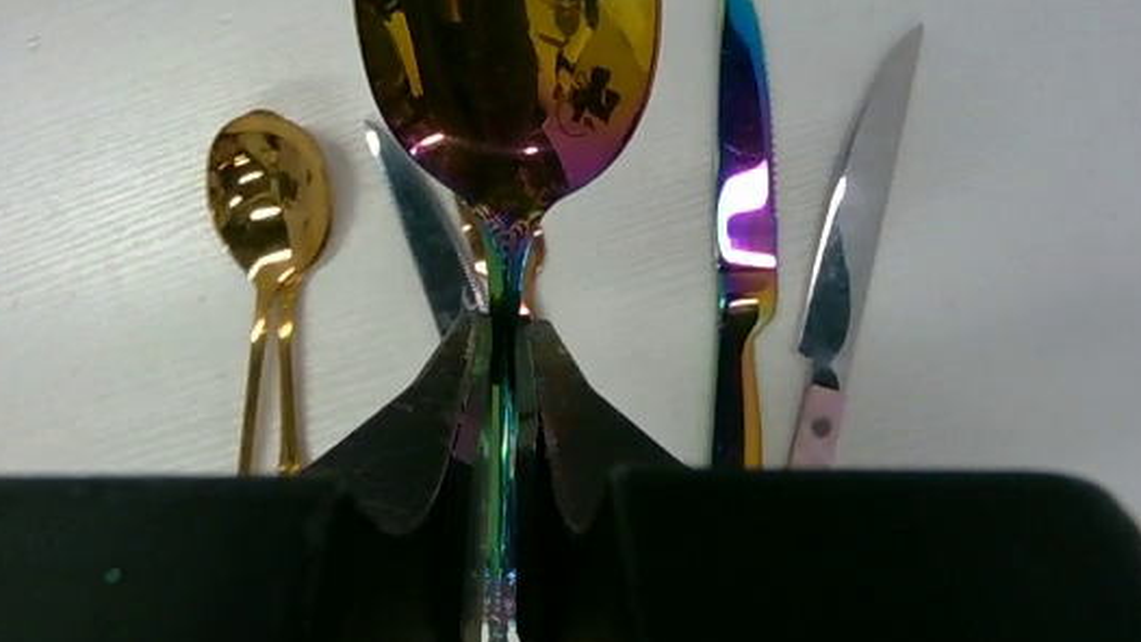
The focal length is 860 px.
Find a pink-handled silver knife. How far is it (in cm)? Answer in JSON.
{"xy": [844, 259], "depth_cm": 27.1}
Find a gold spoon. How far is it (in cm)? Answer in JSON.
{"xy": [265, 172], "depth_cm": 25.8}
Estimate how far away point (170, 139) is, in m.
0.28
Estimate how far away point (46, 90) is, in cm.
28.4
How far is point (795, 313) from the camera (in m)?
0.27
